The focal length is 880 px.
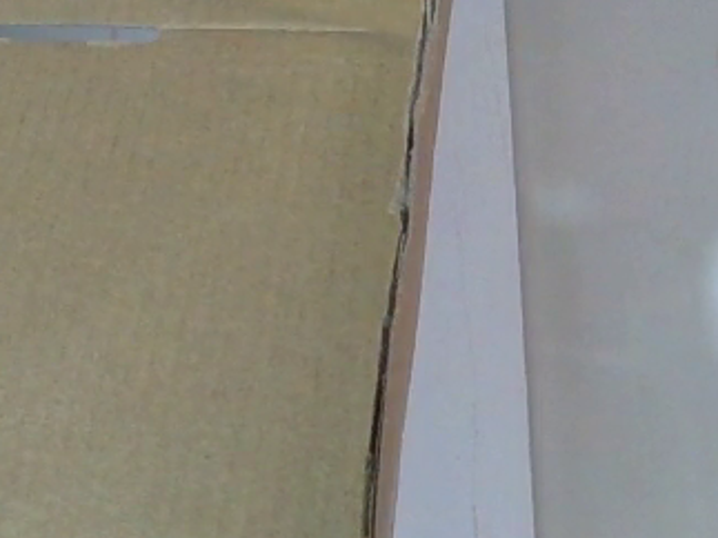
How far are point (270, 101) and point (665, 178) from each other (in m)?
0.386

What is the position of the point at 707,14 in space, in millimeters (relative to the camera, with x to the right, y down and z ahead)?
(203, -148, 510)

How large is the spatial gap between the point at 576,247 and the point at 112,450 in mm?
420

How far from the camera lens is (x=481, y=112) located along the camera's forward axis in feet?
1.608

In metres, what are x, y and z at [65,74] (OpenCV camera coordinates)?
(-0.061, -0.040, 0.181)

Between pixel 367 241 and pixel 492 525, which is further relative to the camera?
pixel 492 525

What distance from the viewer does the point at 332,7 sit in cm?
18.2

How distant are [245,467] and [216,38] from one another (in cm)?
8.9

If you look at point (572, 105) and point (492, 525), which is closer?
point (492, 525)

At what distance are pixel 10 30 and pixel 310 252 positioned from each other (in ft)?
0.270

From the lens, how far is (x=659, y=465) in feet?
1.597

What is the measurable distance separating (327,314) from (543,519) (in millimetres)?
400

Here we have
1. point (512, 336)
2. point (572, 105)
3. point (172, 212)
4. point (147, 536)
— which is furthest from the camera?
point (572, 105)

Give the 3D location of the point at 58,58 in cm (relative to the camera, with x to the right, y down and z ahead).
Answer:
(-6.2, -4.4, 18.2)

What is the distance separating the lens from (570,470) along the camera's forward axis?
513 mm

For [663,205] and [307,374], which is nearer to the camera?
[307,374]

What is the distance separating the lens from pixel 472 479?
42.7 centimetres

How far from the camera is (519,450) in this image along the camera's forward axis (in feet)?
1.551

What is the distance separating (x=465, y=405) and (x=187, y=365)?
11.35 inches

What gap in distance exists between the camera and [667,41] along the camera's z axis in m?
0.521

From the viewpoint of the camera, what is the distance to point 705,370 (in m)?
0.481

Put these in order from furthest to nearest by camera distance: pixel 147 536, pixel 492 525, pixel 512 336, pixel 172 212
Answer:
pixel 512 336
pixel 492 525
pixel 172 212
pixel 147 536

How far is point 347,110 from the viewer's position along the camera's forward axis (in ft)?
0.578
